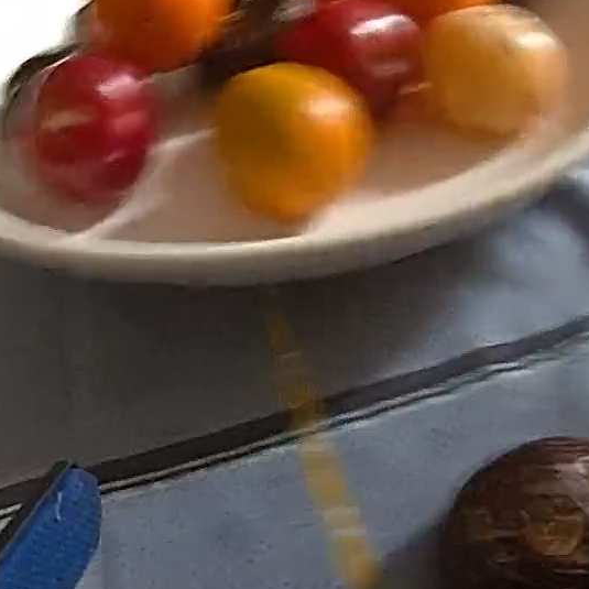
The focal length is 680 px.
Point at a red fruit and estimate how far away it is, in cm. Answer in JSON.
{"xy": [361, 41], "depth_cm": 17.8}
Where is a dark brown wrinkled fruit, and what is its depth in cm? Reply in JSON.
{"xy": [545, 532], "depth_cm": 10.9}
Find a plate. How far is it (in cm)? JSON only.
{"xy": [191, 215], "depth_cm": 17.9}
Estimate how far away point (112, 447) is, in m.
0.145
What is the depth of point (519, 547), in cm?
10.8
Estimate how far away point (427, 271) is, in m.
0.176
